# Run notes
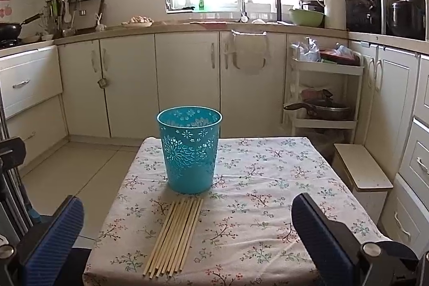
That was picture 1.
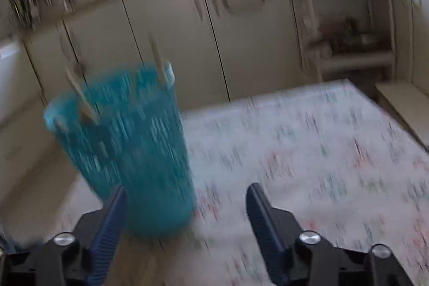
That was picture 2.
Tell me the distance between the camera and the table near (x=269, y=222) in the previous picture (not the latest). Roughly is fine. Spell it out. Seventeen inches
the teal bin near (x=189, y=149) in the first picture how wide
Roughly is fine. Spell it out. Four inches
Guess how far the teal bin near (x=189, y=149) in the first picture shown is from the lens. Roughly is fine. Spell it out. Nineteen inches
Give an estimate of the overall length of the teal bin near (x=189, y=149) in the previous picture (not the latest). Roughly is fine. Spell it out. Eight inches
